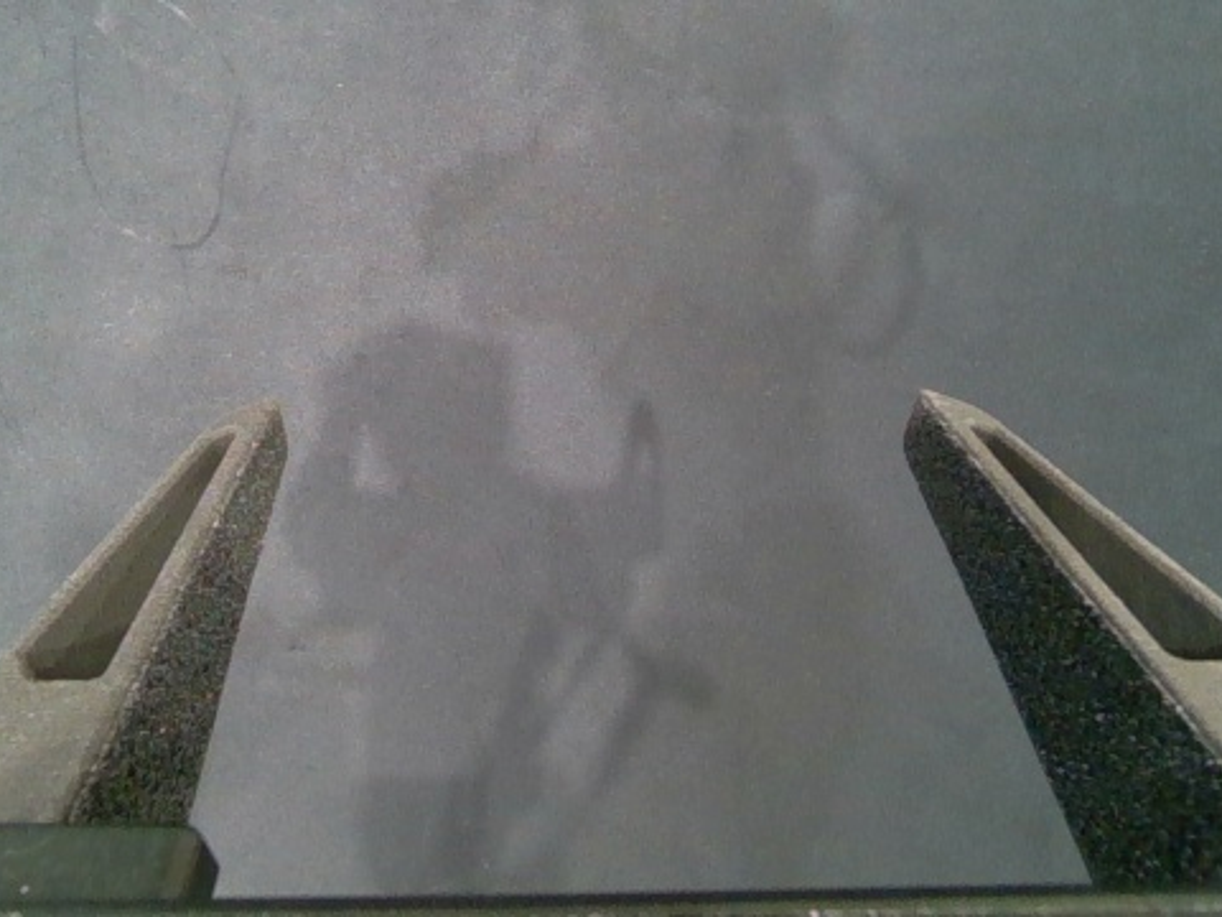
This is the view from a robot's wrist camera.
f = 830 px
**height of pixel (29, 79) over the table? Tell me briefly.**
Its height is 0 mm.

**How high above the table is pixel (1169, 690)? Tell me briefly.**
It's 224 mm up.

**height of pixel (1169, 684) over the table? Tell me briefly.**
It's 223 mm up.

